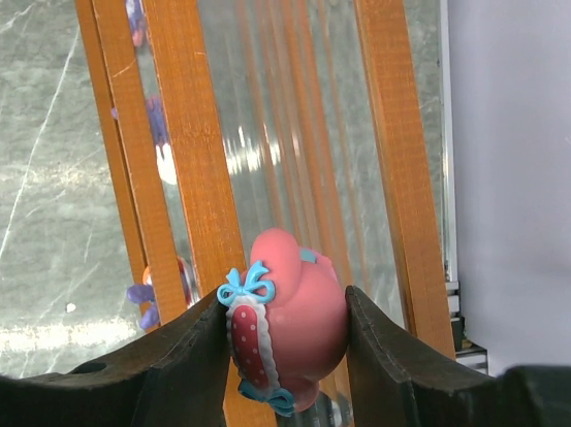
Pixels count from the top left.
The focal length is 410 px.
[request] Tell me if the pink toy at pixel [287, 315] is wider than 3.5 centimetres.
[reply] Yep
